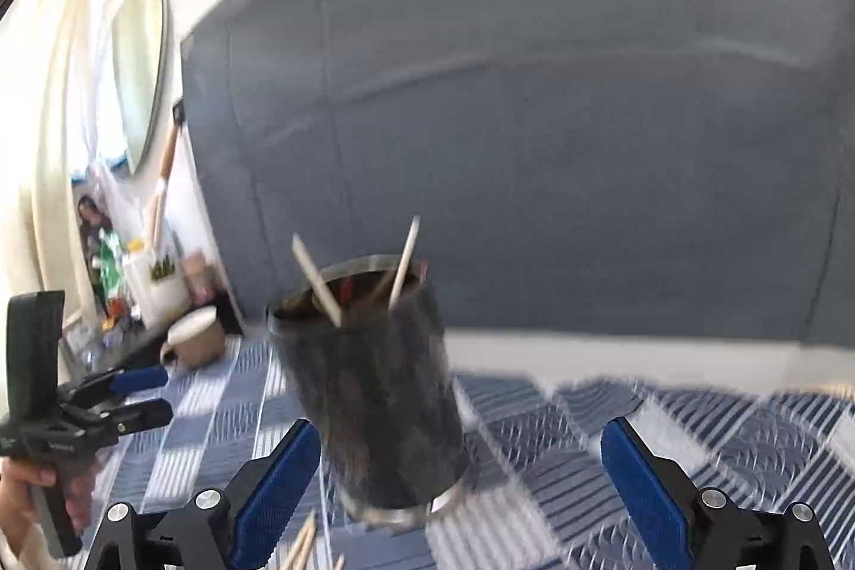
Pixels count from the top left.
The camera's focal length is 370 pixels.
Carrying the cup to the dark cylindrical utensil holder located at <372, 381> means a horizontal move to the right in the frame.
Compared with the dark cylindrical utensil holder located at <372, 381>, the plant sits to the left in the photo.
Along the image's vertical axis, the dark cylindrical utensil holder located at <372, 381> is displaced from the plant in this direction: down.
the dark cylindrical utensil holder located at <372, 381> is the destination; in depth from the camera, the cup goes closer
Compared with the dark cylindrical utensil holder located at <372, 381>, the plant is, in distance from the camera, farther.
